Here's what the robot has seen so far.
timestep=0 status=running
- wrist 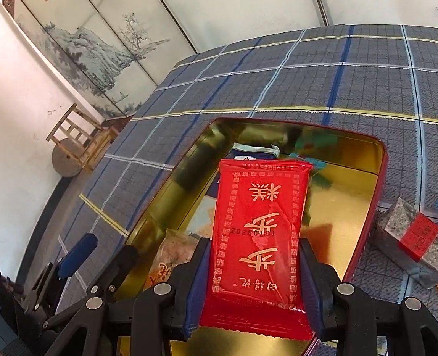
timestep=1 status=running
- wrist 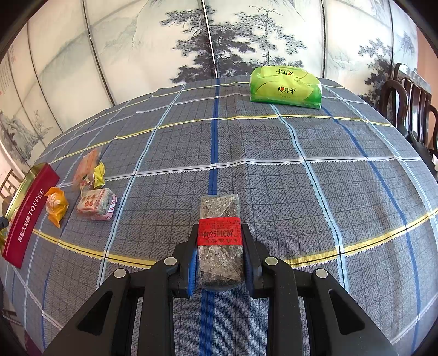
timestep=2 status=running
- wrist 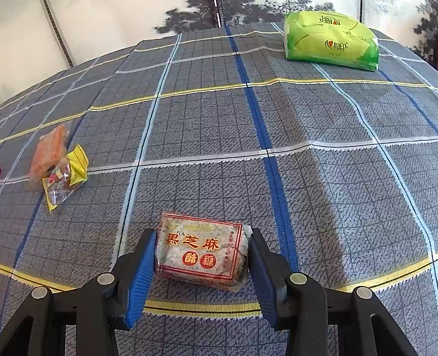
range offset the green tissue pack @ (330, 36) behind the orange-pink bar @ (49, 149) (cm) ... 4.4
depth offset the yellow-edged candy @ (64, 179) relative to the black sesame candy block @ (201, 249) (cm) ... 5.1
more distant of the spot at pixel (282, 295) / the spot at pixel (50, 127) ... spot at pixel (50, 127)
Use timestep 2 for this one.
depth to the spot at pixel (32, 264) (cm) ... 12.9
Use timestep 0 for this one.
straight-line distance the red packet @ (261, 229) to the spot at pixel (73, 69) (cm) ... 210.1
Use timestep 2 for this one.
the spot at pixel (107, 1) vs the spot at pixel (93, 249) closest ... spot at pixel (93, 249)
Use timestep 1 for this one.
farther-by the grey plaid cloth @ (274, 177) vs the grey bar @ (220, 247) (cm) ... 6.7
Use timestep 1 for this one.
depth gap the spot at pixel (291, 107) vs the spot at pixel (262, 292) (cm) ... 19.6
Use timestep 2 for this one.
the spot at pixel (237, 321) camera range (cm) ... 10.1
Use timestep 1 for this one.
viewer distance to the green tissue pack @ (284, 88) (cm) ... 24.0
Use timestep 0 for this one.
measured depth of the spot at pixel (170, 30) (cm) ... 91.1
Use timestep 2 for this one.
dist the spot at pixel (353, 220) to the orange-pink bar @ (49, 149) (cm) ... 26.9
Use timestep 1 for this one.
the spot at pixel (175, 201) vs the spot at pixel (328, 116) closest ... spot at pixel (175, 201)
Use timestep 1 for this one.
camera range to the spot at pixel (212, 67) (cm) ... 52.7
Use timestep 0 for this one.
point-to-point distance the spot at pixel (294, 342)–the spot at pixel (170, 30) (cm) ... 114.9
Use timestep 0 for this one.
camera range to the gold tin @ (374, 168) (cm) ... 17.2
